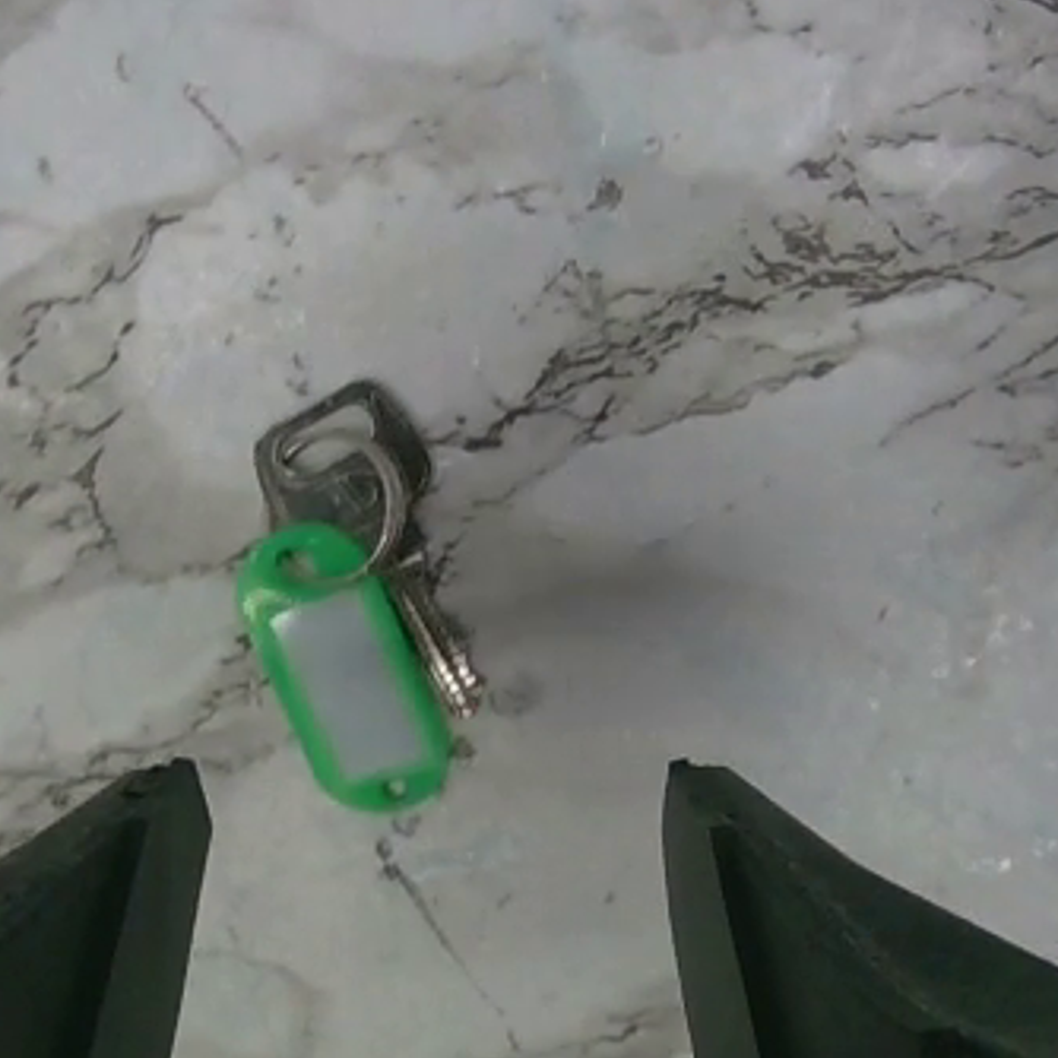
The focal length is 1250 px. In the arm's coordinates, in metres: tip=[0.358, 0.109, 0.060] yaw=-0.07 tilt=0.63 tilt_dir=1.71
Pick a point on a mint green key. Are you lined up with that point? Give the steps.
Mint green key: at (327, 635)
Going straight down, the gripper lands at: (482, 690)
Offset right in the picture: about -0.023 m
Offset up in the picture: about 0.009 m
Picture right, in the arm's axes = (cos(yaw), sin(yaw)) = (cos(-0.07), sin(-0.07)) = (0.998, -0.070)
Picture up, in the arm's axes = (-sin(yaw), cos(yaw)) = (0.070, 0.998)
Move = offset right * picture right + offset up * picture up = -0.023 * (0.998, -0.070) + 0.009 * (0.070, 0.998) = (-0.022, 0.011) m
New position = tip + move = (0.358, 0.109) + (-0.022, 0.011) = (0.336, 0.120) m
Distance to move = sqrt((-0.022)^2 + 0.011^2) = 0.025 m
Lined up (within 0.02 m)? 0.025 >= 0.02, so no
